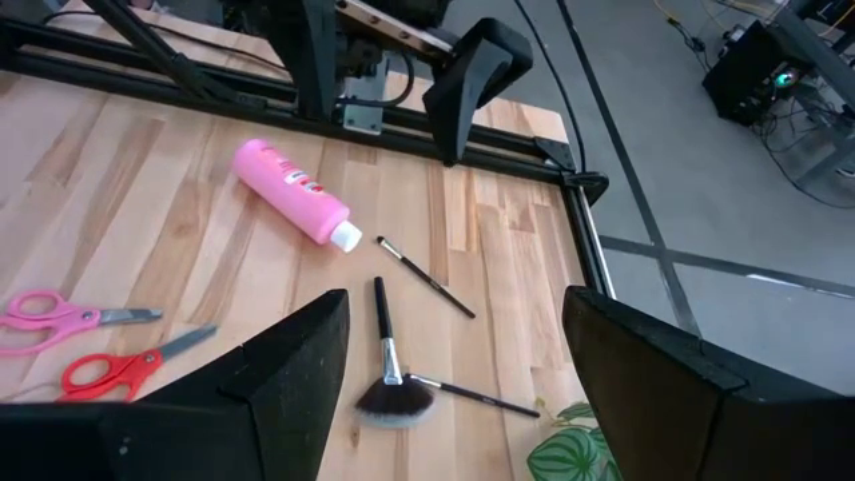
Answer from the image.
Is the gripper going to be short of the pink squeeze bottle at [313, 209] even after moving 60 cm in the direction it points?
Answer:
no
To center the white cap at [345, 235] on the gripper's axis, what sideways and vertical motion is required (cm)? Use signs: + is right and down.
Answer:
(-9.5, 10.3)
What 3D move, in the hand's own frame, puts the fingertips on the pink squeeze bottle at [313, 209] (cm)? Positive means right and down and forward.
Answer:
(-12.8, 7.6, 33.8)
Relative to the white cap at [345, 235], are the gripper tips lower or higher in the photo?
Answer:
lower
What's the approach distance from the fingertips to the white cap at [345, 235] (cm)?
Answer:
33.2
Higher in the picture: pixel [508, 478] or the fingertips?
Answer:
the fingertips
